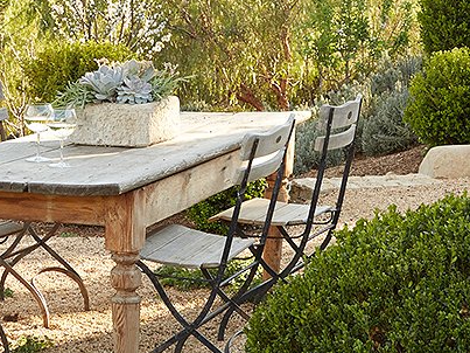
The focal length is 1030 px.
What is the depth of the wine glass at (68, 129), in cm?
408.2
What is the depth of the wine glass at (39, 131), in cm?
407.8
